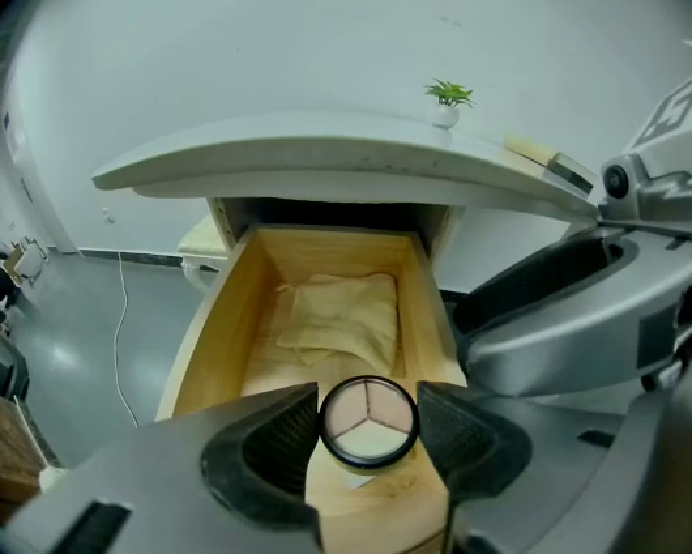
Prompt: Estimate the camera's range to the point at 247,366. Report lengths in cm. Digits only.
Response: 22.8

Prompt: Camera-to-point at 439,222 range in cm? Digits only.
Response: 20.9

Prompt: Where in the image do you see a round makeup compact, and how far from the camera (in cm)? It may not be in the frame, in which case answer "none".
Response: 368,407, 8.6 centimeters

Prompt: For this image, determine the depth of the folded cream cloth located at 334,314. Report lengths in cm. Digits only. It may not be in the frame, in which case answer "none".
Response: 26.3

